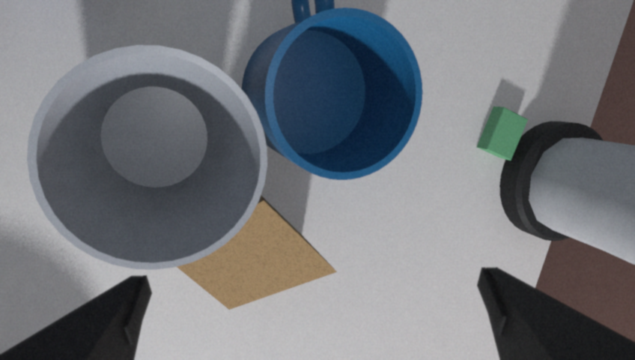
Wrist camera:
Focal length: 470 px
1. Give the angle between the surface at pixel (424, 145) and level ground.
0 degrees
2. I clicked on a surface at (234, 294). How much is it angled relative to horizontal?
44 degrees
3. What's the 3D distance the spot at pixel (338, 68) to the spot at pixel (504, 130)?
130 mm
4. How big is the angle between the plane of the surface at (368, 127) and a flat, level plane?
89 degrees
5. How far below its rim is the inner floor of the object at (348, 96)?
62 mm
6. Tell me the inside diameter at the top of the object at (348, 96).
75 mm
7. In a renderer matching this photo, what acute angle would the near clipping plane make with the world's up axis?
68 degrees
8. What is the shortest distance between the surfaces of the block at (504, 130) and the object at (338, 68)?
92 mm
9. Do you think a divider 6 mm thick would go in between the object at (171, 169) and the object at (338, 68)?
Yes
